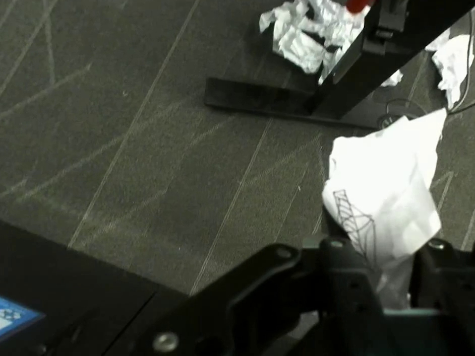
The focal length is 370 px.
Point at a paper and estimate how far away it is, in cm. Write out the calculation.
Pixel: (377, 199)
Edge pixels: (378, 266), (385, 128)
Apparent size = √((385 − 378)² + (266 − 128)²) = 138 px
True size ≈ 5.7 cm
Depth = focal length × true size / apparent size = 370 × 5.7 / 138 = 15.3 cm
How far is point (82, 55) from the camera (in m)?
0.93
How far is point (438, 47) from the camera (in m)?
1.09
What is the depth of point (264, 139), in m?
0.98
